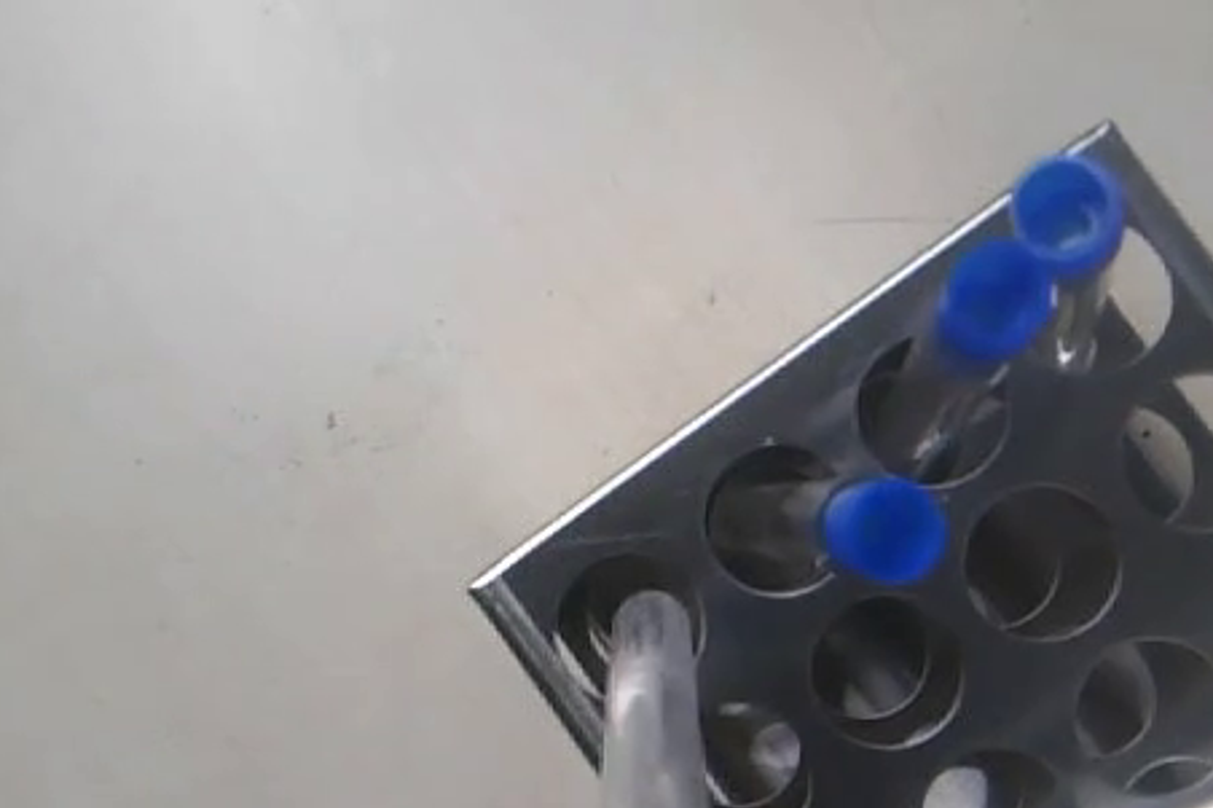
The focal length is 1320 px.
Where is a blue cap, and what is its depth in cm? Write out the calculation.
Location: (1066, 202)
Edge pixels: (1068, 157), (1068, 280)
Apparent span = 280 - 157 = 123 px
True span: about 1.3 cm
Distance from the camera = focal length * true span / apparent span = 1320 * 1.3 / 123 = 14.0 cm
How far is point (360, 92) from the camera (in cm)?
27.5
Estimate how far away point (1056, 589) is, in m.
0.186
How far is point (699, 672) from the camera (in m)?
0.184
